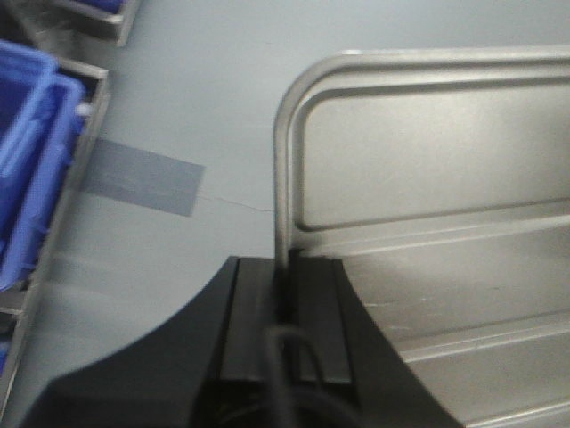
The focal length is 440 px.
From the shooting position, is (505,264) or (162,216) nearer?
(505,264)

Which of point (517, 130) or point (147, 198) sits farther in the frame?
point (147, 198)

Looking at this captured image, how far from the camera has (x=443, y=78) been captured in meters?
0.12

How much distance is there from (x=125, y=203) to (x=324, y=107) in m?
0.94

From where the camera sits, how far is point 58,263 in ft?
3.28

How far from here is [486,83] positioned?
0.13 metres

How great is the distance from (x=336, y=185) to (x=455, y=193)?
43 mm

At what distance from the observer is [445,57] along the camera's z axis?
0.12 meters

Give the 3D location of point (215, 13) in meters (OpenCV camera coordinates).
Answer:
(-0.148, -0.458, 1.129)

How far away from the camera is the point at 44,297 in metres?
0.95

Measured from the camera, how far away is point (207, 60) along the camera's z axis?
3.578ft

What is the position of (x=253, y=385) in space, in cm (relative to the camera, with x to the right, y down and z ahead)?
(-0.4, 3.4, 7.9)

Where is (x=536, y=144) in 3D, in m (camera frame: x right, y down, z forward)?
(0.085, -0.016, 0.143)

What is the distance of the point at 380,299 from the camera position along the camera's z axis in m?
0.15

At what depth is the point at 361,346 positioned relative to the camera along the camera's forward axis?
81mm

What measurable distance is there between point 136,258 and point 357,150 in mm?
981

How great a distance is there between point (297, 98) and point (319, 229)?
4.1 centimetres

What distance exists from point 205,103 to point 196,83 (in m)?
0.06

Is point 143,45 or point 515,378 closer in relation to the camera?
point 515,378

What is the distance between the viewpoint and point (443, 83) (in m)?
0.13

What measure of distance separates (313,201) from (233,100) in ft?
3.21
